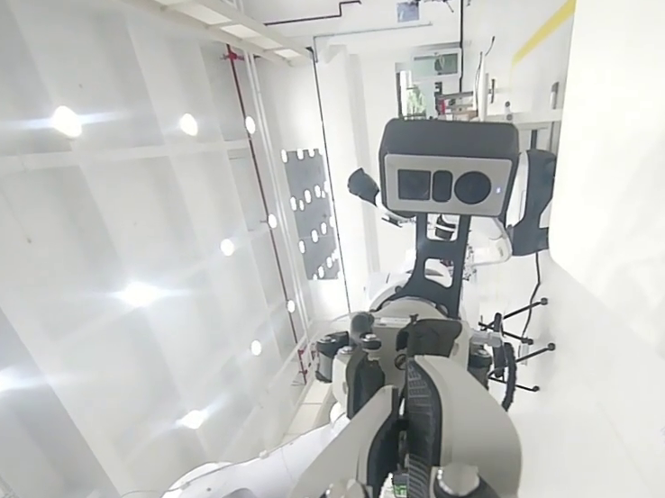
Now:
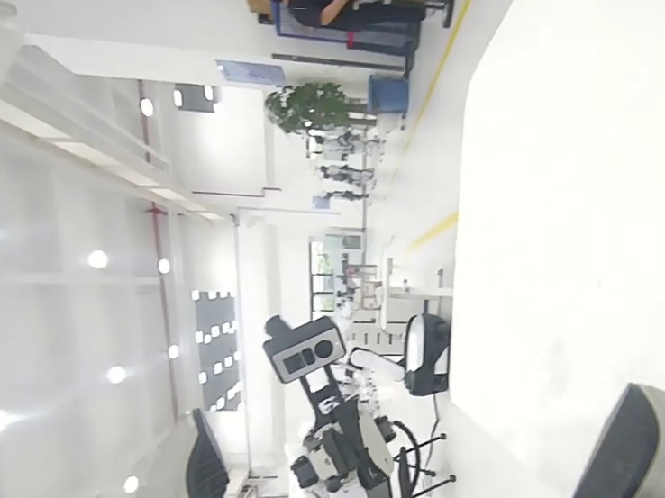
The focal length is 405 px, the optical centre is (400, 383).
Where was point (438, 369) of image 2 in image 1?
[542, 222]
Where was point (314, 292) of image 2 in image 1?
hidden
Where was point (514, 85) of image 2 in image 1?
out of view
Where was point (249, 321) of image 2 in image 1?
[338, 181]
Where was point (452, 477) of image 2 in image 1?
[551, 345]
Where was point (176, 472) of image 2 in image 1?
moved
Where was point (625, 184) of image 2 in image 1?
out of view
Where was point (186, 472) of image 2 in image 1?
moved
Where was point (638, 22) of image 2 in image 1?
out of view
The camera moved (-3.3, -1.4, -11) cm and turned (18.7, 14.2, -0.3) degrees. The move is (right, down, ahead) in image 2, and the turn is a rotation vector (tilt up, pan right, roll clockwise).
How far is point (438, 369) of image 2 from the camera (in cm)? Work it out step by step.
In image 1: (542, 222)
Lens distortion: small
Without the rotation = (542, 222) rotated by (-18.7, -14.2, 0.3) degrees = (430, 367)
Disparity in x = 430 - 438 = -8 px, too small to triangulate
Depth ~ 327.1 cm
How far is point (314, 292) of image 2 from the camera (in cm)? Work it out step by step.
In image 1: hidden, so can't triangulate
Depth ~ 670.0 cm
